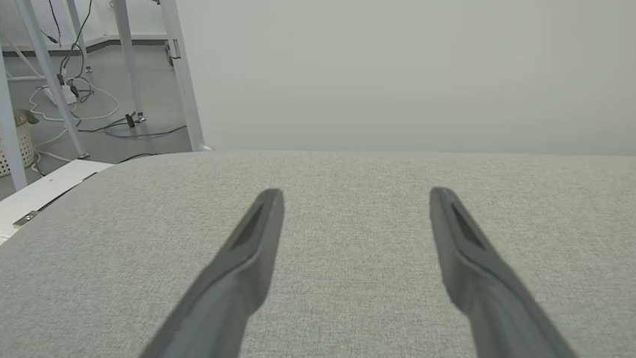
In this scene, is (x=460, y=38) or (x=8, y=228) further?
(x=8, y=228)

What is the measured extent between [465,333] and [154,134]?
1.505 meters

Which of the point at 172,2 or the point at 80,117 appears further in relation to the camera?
the point at 80,117

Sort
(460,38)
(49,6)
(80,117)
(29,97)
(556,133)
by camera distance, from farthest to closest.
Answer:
(49,6)
(29,97)
(80,117)
(556,133)
(460,38)

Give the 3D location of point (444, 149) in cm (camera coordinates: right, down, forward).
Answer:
(25.2, -5.9, 71.3)

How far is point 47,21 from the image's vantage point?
2290 millimetres

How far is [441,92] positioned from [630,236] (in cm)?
41.8

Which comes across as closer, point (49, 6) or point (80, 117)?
point (80, 117)

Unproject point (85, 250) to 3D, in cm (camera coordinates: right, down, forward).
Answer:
(-20.8, 6.4, 33.8)

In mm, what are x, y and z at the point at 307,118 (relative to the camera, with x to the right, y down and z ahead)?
(-18, -121, 727)

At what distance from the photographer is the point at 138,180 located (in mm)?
451

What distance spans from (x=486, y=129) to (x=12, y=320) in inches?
27.90

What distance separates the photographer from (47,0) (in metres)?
2.207

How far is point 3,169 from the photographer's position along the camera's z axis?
1257 millimetres

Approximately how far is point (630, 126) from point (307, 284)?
0.711 metres

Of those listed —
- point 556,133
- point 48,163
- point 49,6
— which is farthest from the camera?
point 49,6

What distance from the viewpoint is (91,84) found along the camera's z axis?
2.095 metres

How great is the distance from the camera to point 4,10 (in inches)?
94.09

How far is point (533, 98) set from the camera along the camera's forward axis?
0.634m

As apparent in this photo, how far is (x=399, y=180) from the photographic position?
1.318ft

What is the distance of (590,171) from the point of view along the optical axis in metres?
0.409

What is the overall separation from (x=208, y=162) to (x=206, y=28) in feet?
1.049

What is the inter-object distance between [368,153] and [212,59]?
15.38 inches
